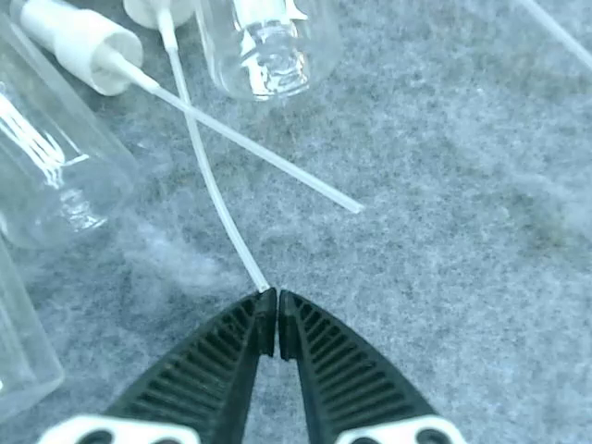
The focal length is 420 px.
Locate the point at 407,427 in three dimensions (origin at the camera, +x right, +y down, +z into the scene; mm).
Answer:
(18, 36, 74)

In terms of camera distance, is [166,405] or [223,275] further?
[223,275]

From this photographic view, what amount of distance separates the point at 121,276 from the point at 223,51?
8.7 cm

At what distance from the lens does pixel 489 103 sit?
0.148 metres

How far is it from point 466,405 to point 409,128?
9.4 cm

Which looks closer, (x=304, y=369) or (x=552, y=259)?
(x=304, y=369)

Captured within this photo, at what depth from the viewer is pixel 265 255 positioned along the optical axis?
142mm

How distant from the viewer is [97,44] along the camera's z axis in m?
0.133

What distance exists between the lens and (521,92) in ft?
0.486

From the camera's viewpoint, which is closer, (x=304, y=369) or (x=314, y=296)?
(x=304, y=369)

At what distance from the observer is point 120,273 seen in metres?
0.142

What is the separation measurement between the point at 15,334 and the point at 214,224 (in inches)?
2.94

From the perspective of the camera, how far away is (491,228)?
142 mm

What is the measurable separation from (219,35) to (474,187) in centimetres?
10.6

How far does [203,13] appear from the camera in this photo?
15.5 centimetres

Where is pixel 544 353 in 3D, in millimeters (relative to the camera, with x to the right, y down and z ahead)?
(77, 43, 136)

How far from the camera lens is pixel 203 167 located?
146 mm

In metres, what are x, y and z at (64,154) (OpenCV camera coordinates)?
(-0.085, -0.024, 0.147)

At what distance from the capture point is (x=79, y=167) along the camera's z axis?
147 millimetres

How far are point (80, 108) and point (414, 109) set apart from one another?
119mm

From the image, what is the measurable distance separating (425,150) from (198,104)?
82 mm
